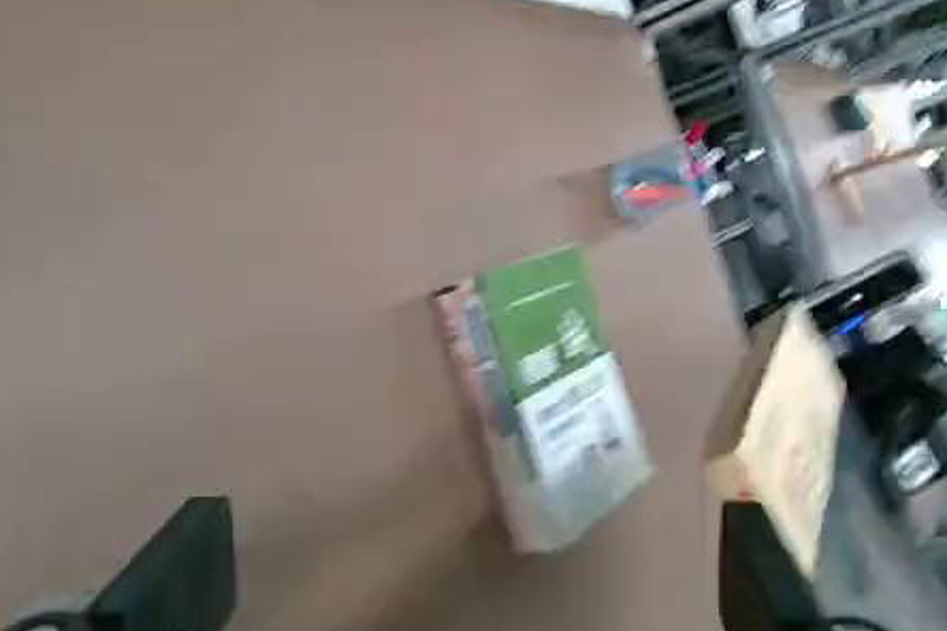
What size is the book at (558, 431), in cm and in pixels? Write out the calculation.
True span ≈ 24.0 cm
Endpoints: (504, 264), (590, 528)
Span in pixels = sqrt((590 - 504)^2 + (528 - 264)^2) = 278 px
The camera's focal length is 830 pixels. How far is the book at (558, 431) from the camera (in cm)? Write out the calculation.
Depth = focal length * true span / span in pixels = 830 * 24.0 / 278 = 71.7 cm
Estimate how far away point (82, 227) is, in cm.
46.5
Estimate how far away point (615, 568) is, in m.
0.809
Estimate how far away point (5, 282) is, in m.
0.424
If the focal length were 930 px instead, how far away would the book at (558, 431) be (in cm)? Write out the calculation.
Depth = focal length * true span / span in pixels = 930 * 24.0 / 278 = 80.3 cm
